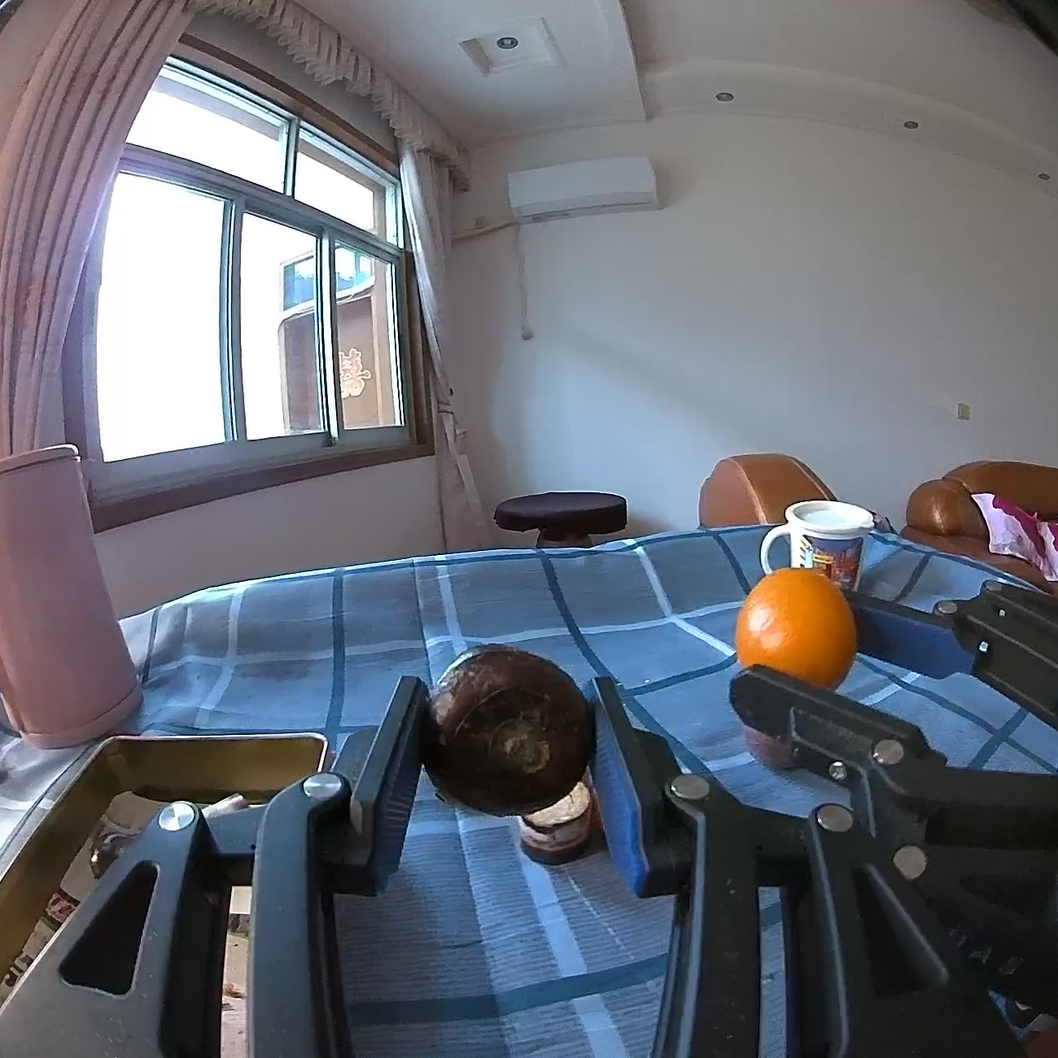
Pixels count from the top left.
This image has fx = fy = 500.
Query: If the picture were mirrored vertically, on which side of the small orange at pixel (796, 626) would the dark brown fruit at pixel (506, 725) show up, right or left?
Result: left
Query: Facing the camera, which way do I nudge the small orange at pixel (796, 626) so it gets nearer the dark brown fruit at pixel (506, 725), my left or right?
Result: right
